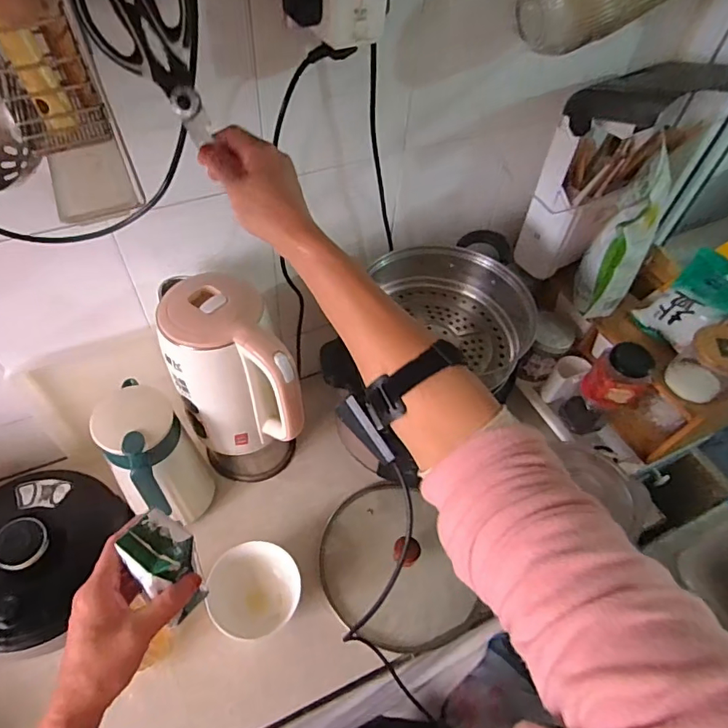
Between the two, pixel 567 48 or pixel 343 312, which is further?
pixel 567 48

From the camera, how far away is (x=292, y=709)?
24.88 inches

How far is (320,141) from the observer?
628 millimetres

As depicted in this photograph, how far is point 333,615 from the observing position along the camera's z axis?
696 mm

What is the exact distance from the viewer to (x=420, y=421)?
0.37 m

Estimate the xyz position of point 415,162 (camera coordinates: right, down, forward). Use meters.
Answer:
(0.070, -0.285, 0.730)

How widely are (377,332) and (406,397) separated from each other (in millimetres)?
57

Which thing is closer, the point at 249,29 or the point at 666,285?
the point at 249,29

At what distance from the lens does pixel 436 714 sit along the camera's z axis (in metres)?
1.00

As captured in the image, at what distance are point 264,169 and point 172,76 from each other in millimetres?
118

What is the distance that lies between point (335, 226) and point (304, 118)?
0.17 meters

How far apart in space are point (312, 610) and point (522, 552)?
0.52 metres

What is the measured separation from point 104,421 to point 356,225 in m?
0.45

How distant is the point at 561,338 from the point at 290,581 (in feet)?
1.94

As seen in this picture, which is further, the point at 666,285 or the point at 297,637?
the point at 666,285

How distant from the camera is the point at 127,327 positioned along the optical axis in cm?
68.7

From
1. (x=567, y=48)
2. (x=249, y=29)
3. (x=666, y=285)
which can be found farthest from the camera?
(x=666, y=285)

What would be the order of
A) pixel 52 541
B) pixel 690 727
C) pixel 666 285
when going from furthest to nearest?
pixel 666 285 > pixel 52 541 > pixel 690 727

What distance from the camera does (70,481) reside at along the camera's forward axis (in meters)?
0.73

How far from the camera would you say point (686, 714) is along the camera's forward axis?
19.0 centimetres

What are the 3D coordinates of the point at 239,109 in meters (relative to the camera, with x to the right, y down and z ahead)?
(-0.139, -0.280, 0.556)

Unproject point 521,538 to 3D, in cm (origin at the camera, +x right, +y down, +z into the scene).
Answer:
(8.9, 9.9, 27.9)

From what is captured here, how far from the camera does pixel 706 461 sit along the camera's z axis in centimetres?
96.5
